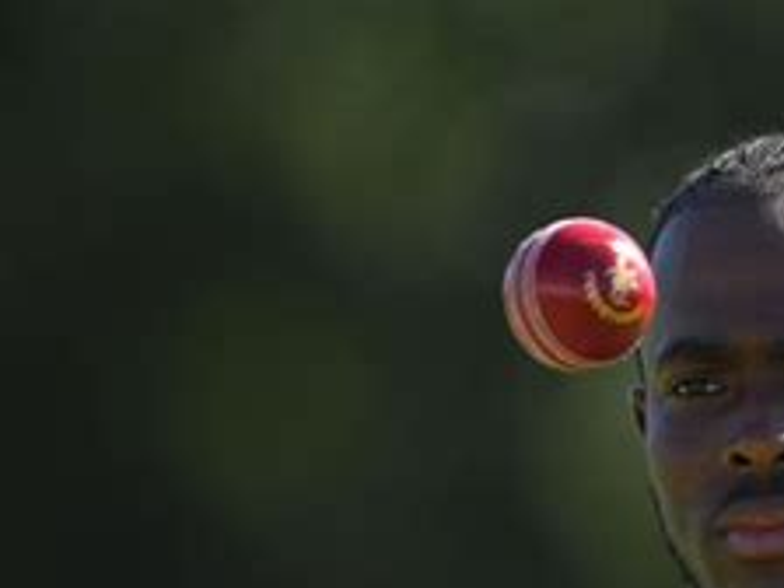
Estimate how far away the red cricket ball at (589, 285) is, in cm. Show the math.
Opposite edges: (501, 292), (657, 292)
Actual size: about 19.9 cm
Size in pixels = 657 - 501 = 156 px
Focal length: about 6220 px
Distance from the camera = focal length * actual size / size in pixels = 6220 * 19.9 / 156 = 793.4 cm
